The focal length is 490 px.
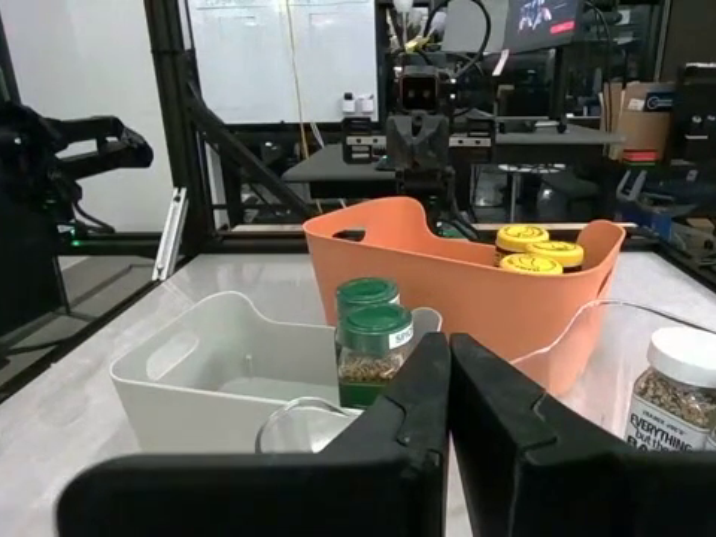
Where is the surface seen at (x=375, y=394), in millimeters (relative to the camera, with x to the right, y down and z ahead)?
(11, 74, 283)

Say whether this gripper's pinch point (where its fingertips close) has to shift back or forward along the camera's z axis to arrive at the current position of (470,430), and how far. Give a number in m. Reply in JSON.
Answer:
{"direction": "back", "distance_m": 0.028}

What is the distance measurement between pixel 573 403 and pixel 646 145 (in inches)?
96.90

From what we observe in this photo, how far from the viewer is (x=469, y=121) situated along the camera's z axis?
1.847ft

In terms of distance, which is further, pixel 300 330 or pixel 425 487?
pixel 300 330

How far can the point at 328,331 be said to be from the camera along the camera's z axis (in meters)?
0.394

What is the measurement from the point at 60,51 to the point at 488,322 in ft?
11.589

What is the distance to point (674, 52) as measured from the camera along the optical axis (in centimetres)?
251.5

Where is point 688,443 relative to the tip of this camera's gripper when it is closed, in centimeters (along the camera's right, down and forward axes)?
(14.8, 7.2, 12.4)

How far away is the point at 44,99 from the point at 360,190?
109.61 inches

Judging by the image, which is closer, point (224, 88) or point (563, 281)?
point (563, 281)

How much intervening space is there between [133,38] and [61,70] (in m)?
0.463

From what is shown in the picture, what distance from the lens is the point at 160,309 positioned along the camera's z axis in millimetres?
610

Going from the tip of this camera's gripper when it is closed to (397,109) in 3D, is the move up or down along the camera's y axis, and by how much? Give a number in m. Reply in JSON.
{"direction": "up", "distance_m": 0.207}

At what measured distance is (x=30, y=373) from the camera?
0.477 meters

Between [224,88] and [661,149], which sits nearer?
[661,149]

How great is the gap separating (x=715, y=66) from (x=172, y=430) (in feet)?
8.502

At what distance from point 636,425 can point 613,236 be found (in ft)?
0.722

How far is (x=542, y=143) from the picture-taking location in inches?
42.01

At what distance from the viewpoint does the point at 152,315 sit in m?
0.596

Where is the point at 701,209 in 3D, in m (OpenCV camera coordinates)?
(2.392, -0.412, 3.107)

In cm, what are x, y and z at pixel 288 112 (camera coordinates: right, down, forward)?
(-50.1, -115.3, 364.5)

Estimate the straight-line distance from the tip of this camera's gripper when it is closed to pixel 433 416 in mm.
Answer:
43

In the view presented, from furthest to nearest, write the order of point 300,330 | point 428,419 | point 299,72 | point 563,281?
point 299,72 → point 300,330 → point 563,281 → point 428,419

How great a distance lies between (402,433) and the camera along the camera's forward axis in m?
0.061

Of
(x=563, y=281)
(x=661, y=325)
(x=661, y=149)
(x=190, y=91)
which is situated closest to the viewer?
(x=563, y=281)

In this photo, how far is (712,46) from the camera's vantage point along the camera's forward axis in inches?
98.21
